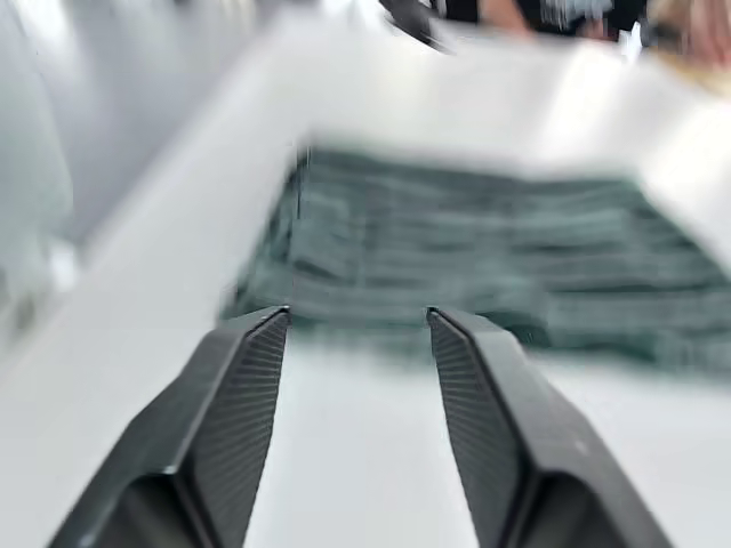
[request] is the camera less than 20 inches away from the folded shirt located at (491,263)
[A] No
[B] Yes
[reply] B
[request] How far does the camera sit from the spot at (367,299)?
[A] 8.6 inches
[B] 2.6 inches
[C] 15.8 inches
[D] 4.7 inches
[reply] A
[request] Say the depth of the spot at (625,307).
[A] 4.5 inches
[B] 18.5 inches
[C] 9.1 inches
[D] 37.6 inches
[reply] C
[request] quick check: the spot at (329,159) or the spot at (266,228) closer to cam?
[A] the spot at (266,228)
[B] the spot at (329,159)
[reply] A
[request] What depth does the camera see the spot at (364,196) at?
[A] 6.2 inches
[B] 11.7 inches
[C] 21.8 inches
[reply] B
